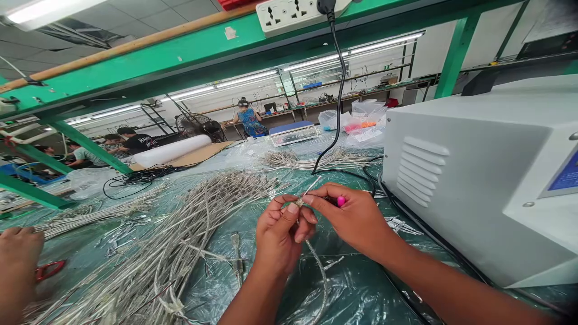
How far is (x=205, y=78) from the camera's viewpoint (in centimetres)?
63.0

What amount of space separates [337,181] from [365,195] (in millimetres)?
281

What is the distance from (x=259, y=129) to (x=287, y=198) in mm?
2673

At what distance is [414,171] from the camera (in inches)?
9.26

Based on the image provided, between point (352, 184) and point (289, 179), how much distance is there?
209 mm

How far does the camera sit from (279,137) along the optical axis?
0.85 metres

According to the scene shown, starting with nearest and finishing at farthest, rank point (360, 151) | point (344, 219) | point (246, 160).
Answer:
point (344, 219) → point (360, 151) → point (246, 160)

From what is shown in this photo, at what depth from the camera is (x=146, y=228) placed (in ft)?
1.46

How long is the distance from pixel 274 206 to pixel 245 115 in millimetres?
2633

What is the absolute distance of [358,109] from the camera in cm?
83.1

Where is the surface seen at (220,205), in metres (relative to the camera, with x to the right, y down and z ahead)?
(-0.213, 0.165, 0.429)

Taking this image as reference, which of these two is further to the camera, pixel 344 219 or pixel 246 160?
pixel 246 160

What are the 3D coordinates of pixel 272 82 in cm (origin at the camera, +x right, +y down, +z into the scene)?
(-46.7, -258.3, 342.3)

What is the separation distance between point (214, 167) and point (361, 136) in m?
0.81

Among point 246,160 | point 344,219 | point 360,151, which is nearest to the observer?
point 344,219

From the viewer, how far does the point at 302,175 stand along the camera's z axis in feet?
1.71

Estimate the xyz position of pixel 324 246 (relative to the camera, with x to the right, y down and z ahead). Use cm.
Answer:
(6.2, 20.4, 26.7)

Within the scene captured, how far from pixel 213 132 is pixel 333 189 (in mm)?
1692

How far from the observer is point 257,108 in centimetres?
299.3

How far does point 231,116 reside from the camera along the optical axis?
9.339 ft

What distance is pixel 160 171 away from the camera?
2.958ft
